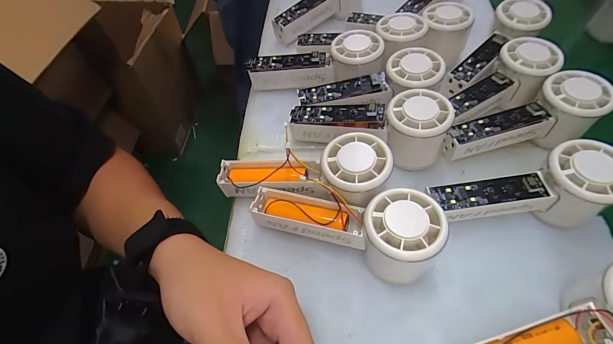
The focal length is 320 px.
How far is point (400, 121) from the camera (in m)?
0.289
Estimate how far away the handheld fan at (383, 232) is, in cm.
26.5
